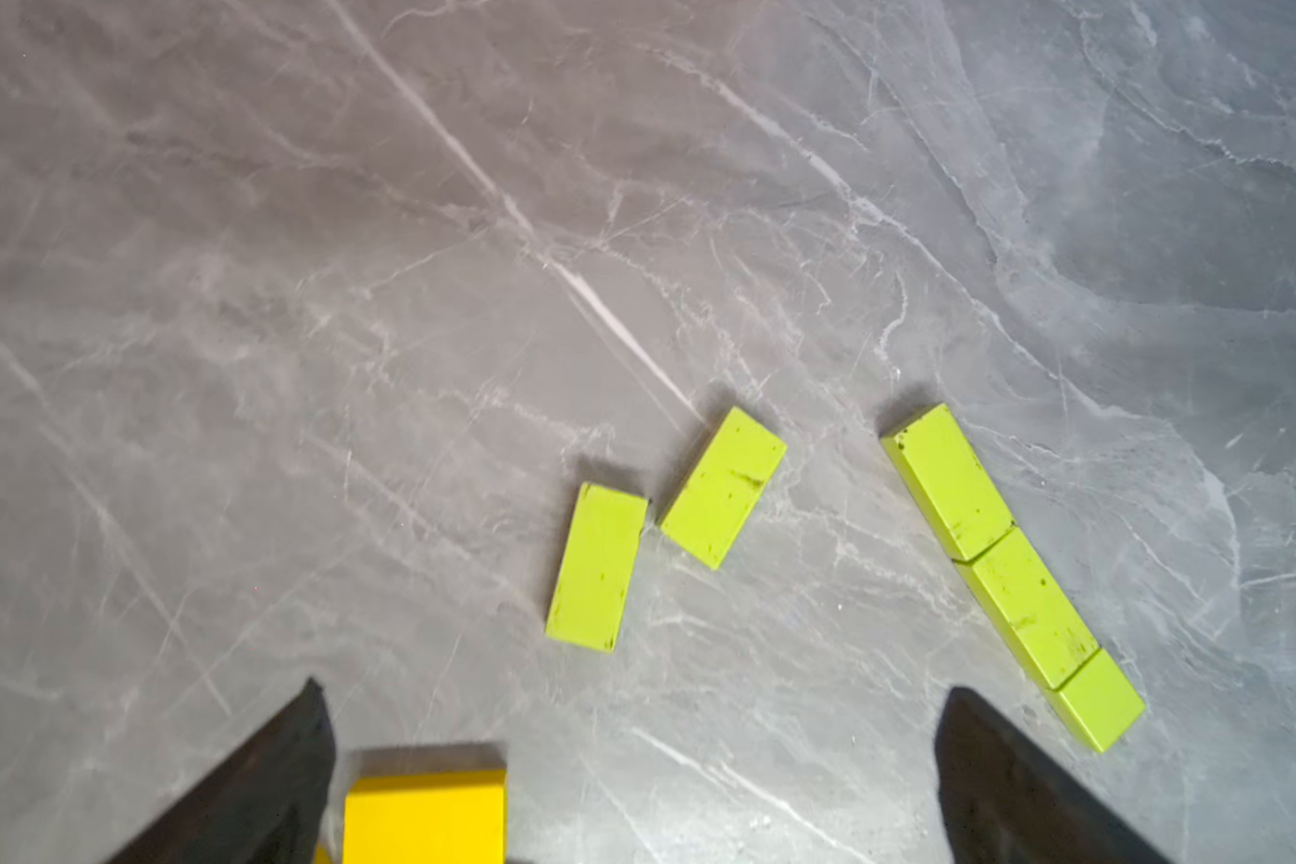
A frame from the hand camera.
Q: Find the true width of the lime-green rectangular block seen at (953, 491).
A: 3.3 cm
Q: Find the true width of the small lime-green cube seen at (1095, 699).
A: 3.3 cm
